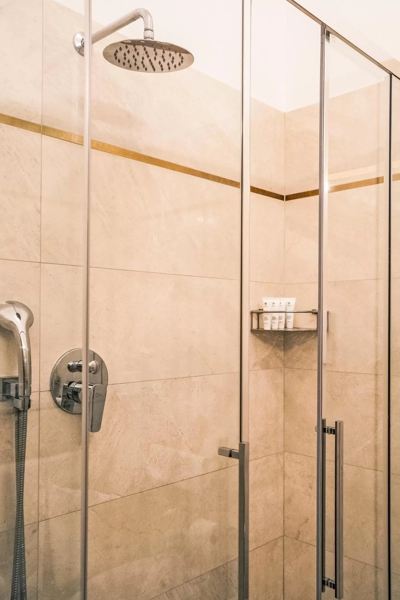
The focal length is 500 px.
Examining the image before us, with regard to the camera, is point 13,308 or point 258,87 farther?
point 258,87

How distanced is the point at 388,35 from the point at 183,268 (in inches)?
48.3

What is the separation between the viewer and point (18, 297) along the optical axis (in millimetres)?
917

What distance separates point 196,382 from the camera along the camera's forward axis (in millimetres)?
1048

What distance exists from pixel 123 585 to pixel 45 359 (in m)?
0.45

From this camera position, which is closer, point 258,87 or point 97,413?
point 97,413

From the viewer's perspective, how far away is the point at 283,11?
130cm

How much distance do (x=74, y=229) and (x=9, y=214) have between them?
0.12m

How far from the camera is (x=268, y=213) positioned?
1.46 metres

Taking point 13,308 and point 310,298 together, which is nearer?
point 13,308

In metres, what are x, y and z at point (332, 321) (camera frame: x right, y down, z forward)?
(0.35, 0.06, 1.33)

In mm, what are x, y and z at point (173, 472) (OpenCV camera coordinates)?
(-54, 348, 1009)

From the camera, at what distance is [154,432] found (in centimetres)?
98

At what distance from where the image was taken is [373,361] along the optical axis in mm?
1387

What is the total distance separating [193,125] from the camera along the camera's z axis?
3.41 ft

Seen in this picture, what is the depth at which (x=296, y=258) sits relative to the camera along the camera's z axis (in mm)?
1408

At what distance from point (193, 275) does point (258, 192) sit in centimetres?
49

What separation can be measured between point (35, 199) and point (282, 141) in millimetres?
810

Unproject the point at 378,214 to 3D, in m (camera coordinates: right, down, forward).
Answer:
(0.50, -0.24, 1.40)

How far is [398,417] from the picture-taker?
140 centimetres

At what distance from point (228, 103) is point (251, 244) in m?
0.38
